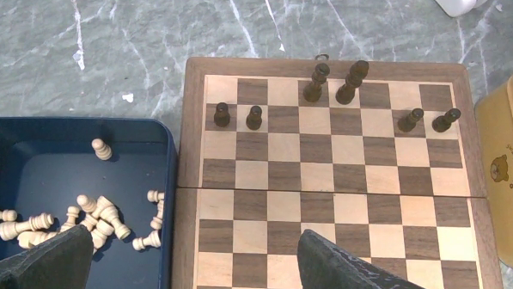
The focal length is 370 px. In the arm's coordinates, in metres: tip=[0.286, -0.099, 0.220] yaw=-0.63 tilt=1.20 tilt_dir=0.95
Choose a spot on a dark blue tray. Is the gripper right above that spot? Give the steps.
Dark blue tray: pixel (33, 166)
Spot straight below the gripper: (204, 276)
Gap right in the image ≈ -0.180 m
Gap up in the image ≈ 0.110 m
Image right, in the arm's axes = (cos(yaw), sin(yaw)) = (cos(-0.63), sin(-0.63)) = (0.808, -0.589)
Image up, in the arm's axes = (-sin(yaw), cos(yaw)) = (0.589, 0.808)
Move = gap right · image right + gap up · image up = -0.180 · (0.808, -0.589) + 0.110 · (0.589, 0.808) = (-0.081, 0.195) m
New position = tip + move = (0.286, -0.099) + (-0.081, 0.195) = (0.205, 0.096) m
Length of the move = √((-0.081)² + 0.195²) = 0.211 m
Lined up (within 0.02 m)? 0.211 ≥ 0.02, so no
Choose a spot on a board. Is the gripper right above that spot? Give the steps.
Board: pixel (326, 173)
Spot straight below the gripper: (204, 276)
Gap right in the image ≈ 0.115 m
Gap up in the image ≈ 0.096 m
Image right, in the arm's axes = (cos(yaw), sin(yaw)) = (cos(-0.63), sin(-0.63)) = (0.808, -0.589)
Image up, in the arm's axes = (-sin(yaw), cos(yaw)) = (0.589, 0.808)
Move = gap right · image right + gap up · image up = 0.115 · (0.808, -0.589) + 0.096 · (0.589, 0.808) = (0.149, 0.010) m
New position = tip + move = (0.286, -0.099) + (0.149, 0.010) = (0.435, -0.089) m
Length of the move = √(0.149² + 0.010²) = 0.149 m
Lined up (within 0.02 m)? 0.149 ≥ 0.02, so no
